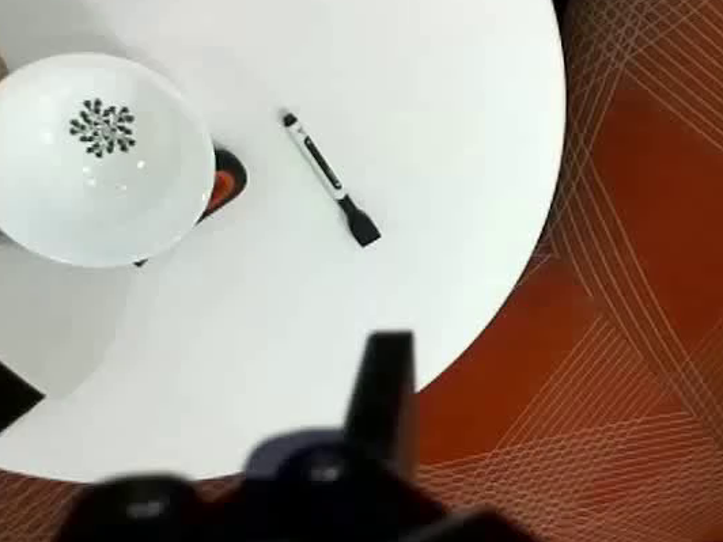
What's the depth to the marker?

roughly 0.764 meters

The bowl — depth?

roughly 0.694 meters

